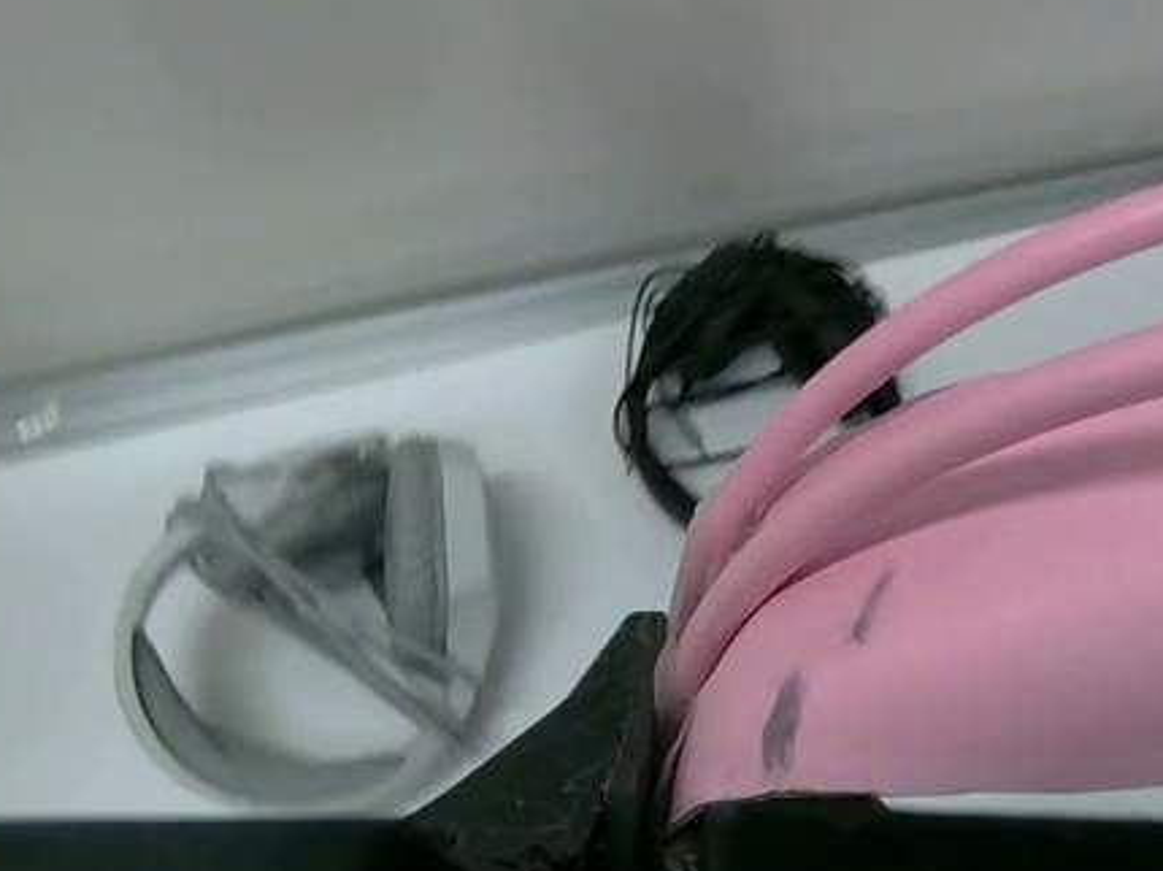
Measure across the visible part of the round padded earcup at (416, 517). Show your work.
Actual size ≈ 10.0 cm
Opposite edges: (416, 439), (416, 645)
Size in the image = 645 - 439 = 206 px
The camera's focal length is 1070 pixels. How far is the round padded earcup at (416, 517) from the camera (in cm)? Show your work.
Depth = focal length · actual size / size in the image = 1070 · 10.0 / 206 = 51.9 cm
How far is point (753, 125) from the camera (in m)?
0.62
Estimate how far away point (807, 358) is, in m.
0.61
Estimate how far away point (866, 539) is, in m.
0.10
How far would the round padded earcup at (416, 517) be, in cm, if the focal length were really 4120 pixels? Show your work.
Depth = focal length · actual size / size in the image = 4120 · 10.0 / 206 = 200.0 cm
